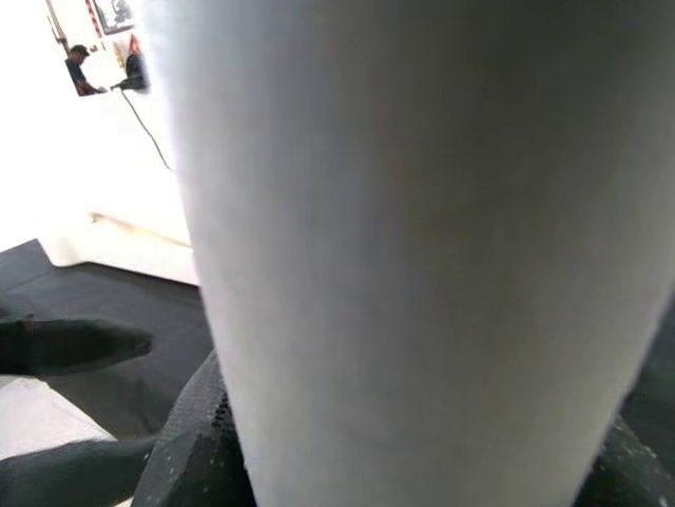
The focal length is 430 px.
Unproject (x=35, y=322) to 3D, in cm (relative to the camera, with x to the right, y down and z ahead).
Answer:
(-13.9, 3.2, 19.7)

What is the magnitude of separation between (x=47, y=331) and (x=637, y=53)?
0.232 metres

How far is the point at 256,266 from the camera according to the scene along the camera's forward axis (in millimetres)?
50

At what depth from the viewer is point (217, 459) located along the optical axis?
0.064 meters

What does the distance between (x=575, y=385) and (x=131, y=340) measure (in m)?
0.218

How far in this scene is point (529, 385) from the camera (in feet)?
0.171

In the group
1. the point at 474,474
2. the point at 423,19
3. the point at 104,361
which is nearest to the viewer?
the point at 423,19

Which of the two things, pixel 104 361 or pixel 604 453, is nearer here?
pixel 604 453

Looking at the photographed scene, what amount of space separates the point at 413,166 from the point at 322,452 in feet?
0.134

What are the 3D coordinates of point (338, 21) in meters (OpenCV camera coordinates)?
(0.000, -0.020, 0.037)

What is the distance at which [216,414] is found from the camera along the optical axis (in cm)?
6.7

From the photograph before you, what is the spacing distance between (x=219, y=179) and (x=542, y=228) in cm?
3.4

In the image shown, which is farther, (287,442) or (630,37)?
(287,442)

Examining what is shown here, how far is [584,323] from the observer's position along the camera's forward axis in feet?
0.163

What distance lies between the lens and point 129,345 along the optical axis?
22.1 cm

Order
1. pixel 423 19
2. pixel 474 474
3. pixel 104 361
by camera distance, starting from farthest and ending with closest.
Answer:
pixel 104 361 > pixel 474 474 > pixel 423 19

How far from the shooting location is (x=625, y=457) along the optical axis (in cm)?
6.5

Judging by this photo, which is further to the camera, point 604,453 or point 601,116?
point 604,453

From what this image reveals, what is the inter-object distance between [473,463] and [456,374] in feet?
0.052

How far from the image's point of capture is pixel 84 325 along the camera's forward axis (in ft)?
0.673

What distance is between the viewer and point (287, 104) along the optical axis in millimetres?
41

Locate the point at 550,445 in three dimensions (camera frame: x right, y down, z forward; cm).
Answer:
(2.9, 2.6, 5.9)
